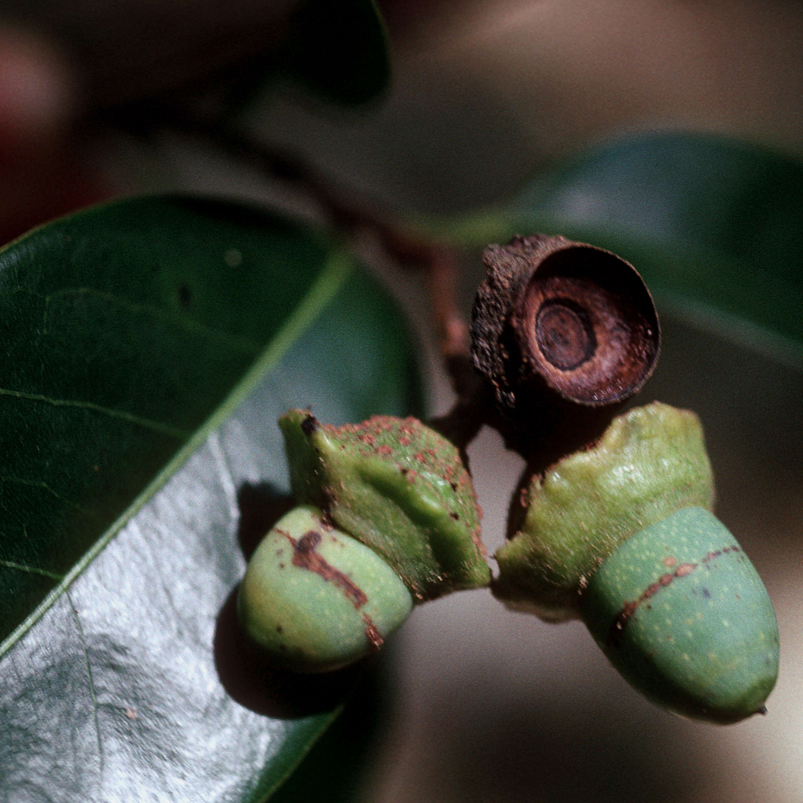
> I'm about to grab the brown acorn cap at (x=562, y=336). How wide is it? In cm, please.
Approx. 1.3 cm.
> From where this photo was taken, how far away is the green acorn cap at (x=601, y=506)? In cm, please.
Approx. 8.5 cm.
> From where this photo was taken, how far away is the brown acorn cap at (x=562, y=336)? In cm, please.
Approx. 8.6 cm.
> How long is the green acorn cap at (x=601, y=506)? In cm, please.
Approx. 1.9 cm.
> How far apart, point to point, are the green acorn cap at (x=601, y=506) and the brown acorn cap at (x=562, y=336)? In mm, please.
Approx. 13 mm.
